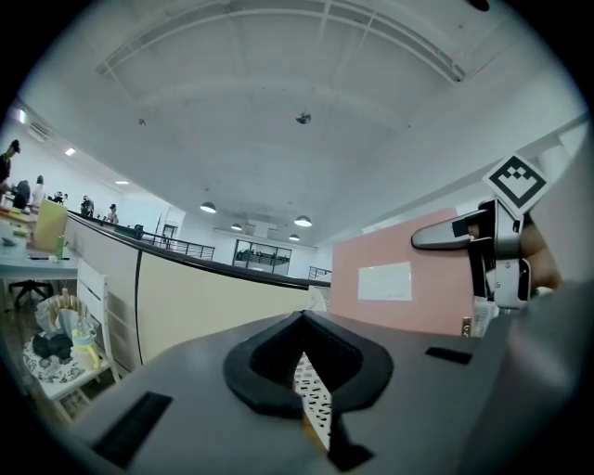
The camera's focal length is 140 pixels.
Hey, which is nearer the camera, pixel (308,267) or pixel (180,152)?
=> Pixel (180,152).
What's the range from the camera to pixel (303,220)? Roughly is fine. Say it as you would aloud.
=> Three hundred ninety-two centimetres.
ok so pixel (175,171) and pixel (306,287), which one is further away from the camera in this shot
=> Pixel (175,171).
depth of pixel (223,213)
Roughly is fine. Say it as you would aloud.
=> Six hundred six centimetres.
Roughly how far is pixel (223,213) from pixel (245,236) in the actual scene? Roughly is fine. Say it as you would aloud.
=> One hundred fifty-two centimetres.
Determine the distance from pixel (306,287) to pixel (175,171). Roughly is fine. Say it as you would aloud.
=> Five hundred fifteen centimetres.
